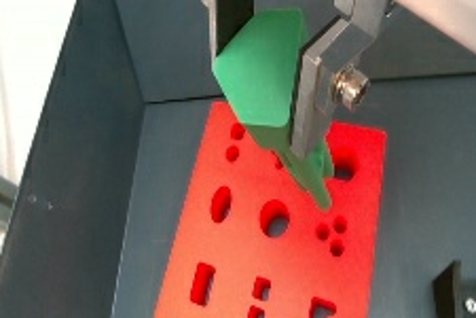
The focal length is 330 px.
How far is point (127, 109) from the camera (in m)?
0.52
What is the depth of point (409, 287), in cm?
38.0
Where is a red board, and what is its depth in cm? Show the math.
Pixel: (240, 200)
Edge pixels: (176, 237), (370, 270)
Size in the image = √((370 - 176)² + (270 - 237)²) = 197 px
Real size ≈ 22.7 cm
Distance = focal length · real size / size in the image = 330 · 22.7 / 197 = 38.0 cm
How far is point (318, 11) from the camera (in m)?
0.46
